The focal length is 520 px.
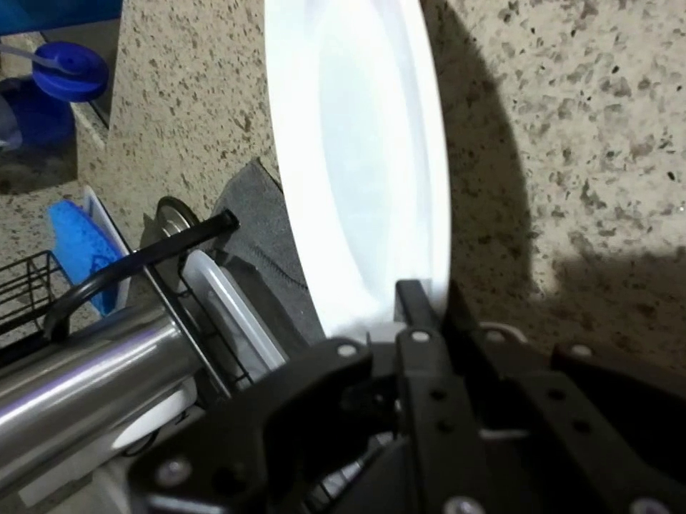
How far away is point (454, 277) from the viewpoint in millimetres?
281

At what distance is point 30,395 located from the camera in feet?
1.118

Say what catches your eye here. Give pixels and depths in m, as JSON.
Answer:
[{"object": "plate", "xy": [361, 164], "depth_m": 0.240}]

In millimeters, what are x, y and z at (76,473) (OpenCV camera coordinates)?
(-209, 170, 406)

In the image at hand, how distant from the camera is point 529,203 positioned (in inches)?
9.18

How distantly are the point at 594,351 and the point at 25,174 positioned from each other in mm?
677

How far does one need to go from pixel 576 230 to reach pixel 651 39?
7.7cm

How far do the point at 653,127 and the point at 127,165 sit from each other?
1.548 ft

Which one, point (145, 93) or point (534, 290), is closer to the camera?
point (534, 290)

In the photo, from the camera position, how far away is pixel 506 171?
0.235 meters

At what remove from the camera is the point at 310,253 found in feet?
0.914

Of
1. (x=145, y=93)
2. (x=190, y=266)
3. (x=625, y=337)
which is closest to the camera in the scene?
(x=625, y=337)

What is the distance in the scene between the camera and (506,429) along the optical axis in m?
0.105

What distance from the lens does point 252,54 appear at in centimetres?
31.9

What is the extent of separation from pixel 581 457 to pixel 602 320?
170mm

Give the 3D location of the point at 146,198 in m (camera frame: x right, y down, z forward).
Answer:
(-0.198, -0.060, 0.524)

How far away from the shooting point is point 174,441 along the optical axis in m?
0.091

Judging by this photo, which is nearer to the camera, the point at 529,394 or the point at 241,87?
the point at 529,394
